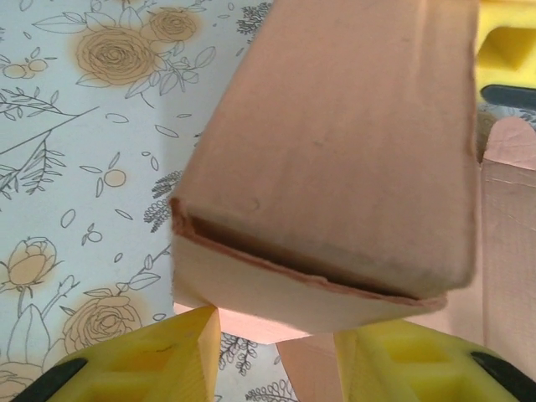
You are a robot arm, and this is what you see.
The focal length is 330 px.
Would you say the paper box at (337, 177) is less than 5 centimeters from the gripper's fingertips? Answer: no
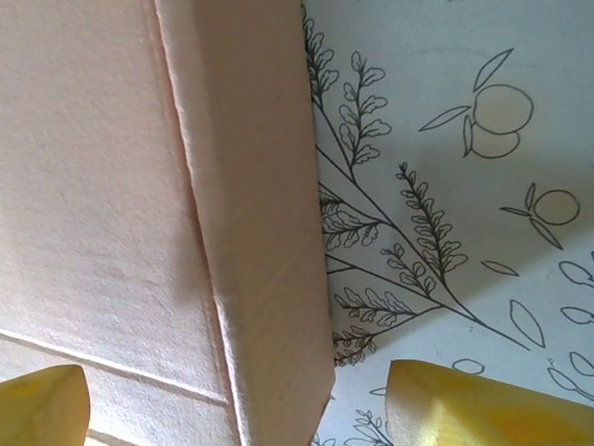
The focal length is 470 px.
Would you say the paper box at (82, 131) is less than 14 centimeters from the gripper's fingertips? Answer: yes
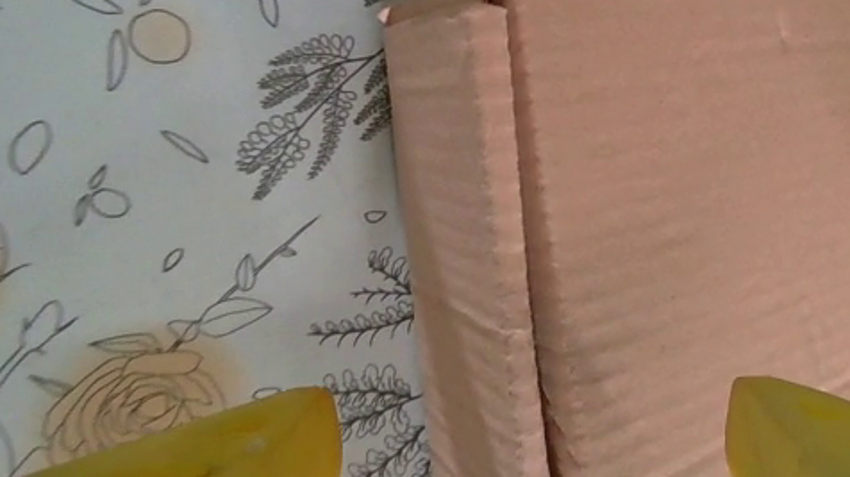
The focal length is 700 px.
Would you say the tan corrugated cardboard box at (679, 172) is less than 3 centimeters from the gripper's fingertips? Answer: no
